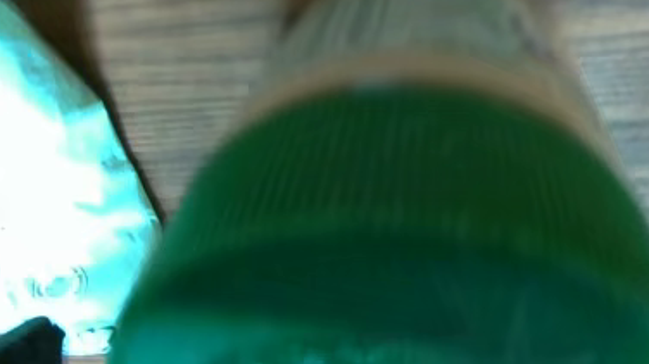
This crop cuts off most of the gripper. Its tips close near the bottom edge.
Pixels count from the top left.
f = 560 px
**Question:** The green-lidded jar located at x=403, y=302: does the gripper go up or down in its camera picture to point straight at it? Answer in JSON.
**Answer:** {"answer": "up"}

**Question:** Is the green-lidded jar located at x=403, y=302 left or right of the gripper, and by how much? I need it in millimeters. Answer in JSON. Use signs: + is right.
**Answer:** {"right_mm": 5}

